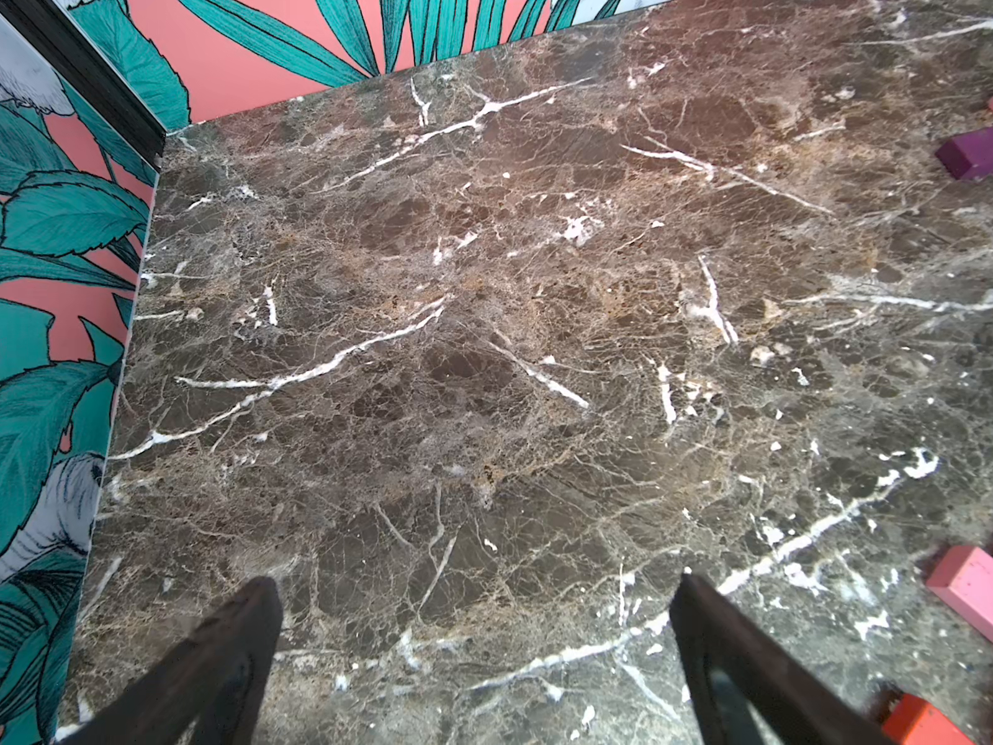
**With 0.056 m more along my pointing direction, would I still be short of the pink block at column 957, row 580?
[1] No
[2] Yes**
2

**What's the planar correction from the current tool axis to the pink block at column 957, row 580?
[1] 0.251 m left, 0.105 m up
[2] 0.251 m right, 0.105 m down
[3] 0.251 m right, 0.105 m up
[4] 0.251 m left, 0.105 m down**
2

